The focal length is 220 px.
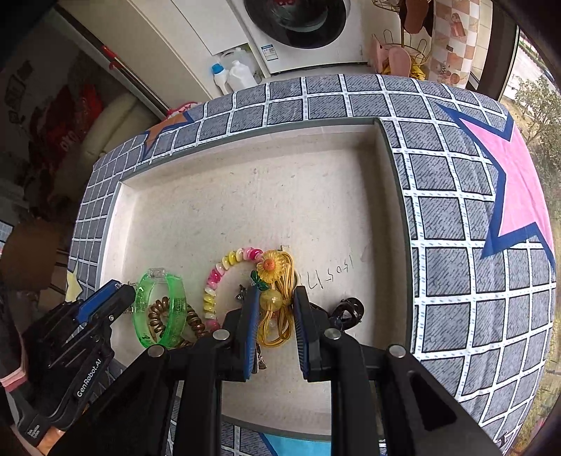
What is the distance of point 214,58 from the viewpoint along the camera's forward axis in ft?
2.926

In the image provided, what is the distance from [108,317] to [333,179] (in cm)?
21.1

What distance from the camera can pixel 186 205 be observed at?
0.657 ft

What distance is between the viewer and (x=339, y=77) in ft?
0.589

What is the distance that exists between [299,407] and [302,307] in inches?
3.65

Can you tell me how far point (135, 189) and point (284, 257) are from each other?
22.6 centimetres

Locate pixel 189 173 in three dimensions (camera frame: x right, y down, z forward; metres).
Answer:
(-0.089, -0.069, 0.206)

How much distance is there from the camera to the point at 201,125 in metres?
0.231

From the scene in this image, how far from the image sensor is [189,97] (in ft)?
2.860

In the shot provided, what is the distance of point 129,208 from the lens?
23.3cm

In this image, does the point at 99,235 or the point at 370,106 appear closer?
the point at 370,106

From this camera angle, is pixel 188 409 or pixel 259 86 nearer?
pixel 188 409

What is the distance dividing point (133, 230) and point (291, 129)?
8.44 inches

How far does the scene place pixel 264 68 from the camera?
0.991 meters

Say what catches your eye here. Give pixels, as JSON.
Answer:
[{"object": "yellow flower hair tie", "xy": [274, 277]}, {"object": "pink-yellow coil tie", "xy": [224, 277]}]

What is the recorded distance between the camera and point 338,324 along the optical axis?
117 millimetres

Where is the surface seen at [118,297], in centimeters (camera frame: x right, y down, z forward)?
(-13.5, 5.0, 14.6)

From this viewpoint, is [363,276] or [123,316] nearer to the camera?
[363,276]
